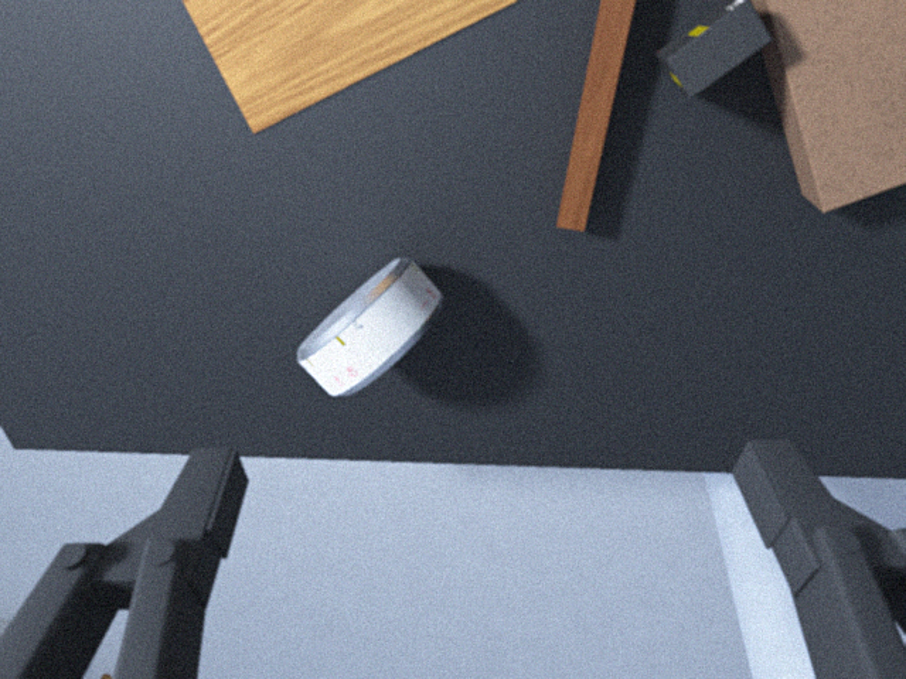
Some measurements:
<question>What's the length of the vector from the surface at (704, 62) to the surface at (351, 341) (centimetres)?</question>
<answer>19.6</answer>
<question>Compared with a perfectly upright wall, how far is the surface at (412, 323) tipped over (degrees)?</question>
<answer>33</answer>
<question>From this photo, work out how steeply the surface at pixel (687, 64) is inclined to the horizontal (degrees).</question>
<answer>0</answer>
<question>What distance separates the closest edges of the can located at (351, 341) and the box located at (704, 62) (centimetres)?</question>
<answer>15.2</answer>
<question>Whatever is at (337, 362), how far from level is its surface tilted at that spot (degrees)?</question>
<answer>3</answer>
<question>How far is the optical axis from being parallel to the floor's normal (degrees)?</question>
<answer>31</answer>
